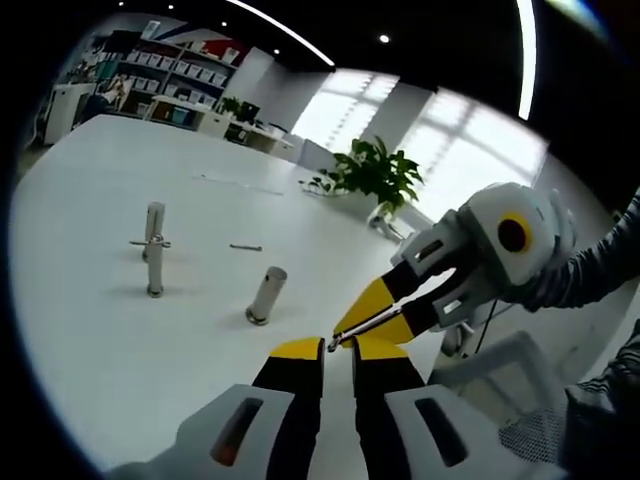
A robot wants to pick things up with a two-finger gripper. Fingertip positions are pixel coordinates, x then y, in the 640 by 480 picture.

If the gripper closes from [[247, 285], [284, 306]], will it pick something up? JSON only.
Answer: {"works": true}

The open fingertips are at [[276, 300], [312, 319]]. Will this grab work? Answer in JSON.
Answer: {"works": false, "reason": "finger_hits_object"}

